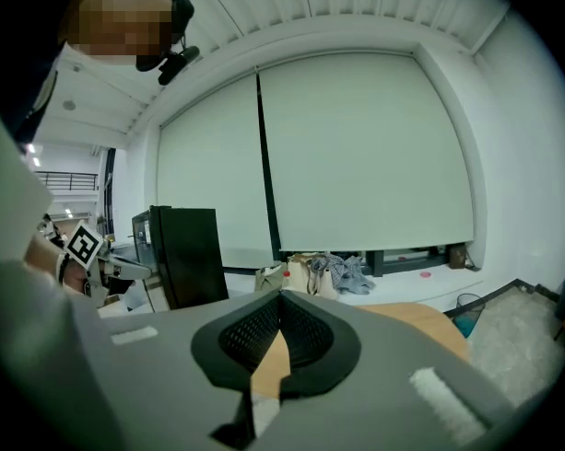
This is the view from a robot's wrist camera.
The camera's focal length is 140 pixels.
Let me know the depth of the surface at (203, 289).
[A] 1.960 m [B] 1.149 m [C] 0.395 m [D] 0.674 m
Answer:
D
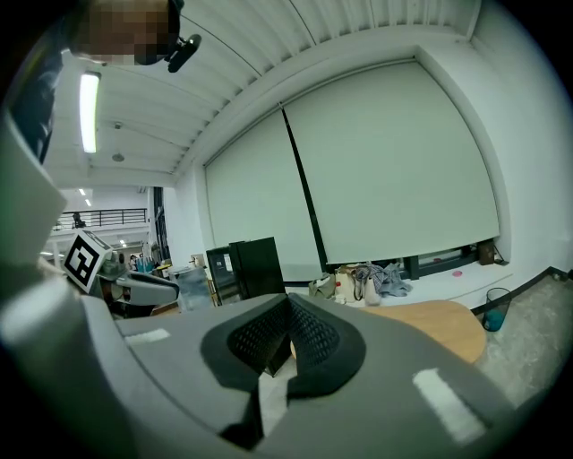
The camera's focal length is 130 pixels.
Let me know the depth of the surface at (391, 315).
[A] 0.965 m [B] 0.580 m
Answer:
B
